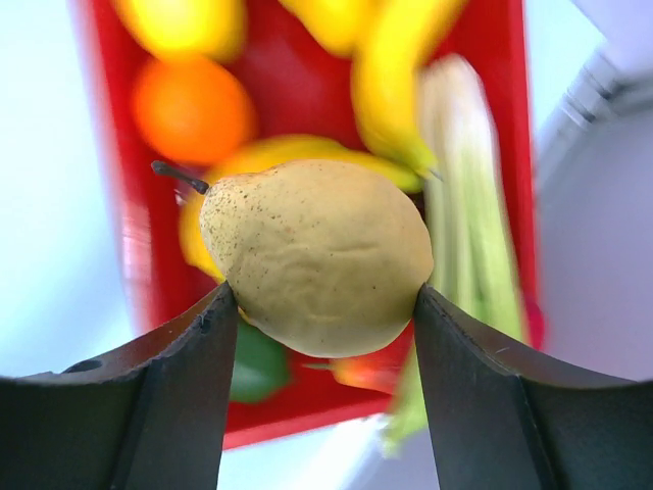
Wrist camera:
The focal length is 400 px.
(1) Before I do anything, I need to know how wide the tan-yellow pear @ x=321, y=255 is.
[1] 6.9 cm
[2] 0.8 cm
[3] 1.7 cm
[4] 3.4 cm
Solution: 1
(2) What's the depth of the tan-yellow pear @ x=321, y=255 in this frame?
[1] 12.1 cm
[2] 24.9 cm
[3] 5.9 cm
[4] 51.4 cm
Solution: 1
